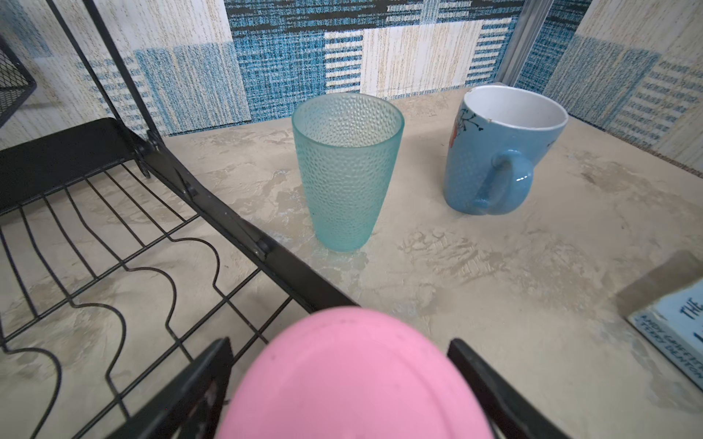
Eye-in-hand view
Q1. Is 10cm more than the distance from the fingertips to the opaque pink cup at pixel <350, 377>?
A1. yep

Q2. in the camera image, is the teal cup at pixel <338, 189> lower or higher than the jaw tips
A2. higher

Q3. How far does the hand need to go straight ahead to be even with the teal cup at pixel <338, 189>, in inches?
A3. 4.0in

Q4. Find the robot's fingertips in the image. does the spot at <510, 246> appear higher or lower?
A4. higher

